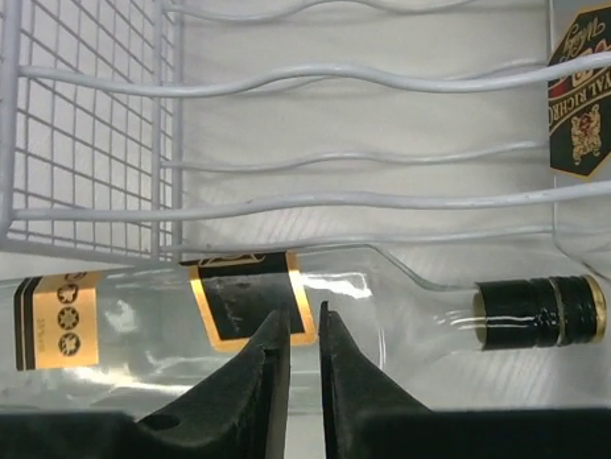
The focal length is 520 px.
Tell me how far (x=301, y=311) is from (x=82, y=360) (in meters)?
0.091

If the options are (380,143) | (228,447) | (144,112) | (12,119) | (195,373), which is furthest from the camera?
(144,112)

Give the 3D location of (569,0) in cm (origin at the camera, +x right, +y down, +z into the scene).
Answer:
(11.2, -9.7, 21.9)

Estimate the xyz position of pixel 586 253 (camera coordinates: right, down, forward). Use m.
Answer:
(0.115, 0.010, 0.205)

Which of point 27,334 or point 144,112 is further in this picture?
point 144,112

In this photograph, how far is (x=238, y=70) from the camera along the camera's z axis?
283mm

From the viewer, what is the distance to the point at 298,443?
25.1cm

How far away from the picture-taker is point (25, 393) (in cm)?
21.2

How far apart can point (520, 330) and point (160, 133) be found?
0.676ft

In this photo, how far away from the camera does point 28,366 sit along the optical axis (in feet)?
0.694

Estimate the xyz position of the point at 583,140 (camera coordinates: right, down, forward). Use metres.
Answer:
(0.110, -0.035, 0.200)

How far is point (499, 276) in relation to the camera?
249 mm

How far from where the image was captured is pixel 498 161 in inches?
10.11

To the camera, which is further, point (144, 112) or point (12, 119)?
point (144, 112)

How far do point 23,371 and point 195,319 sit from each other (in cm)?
7.7

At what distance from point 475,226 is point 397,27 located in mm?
111

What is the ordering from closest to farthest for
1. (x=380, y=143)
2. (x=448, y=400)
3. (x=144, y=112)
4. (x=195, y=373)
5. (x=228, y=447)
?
(x=228, y=447)
(x=195, y=373)
(x=448, y=400)
(x=380, y=143)
(x=144, y=112)

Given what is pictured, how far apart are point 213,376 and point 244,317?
10.1cm

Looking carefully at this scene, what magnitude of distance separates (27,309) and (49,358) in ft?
0.074

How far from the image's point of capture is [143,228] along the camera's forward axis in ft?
0.907

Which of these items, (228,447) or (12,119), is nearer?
(228,447)

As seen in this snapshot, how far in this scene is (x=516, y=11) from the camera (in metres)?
0.264

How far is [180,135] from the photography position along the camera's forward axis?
28.3 cm
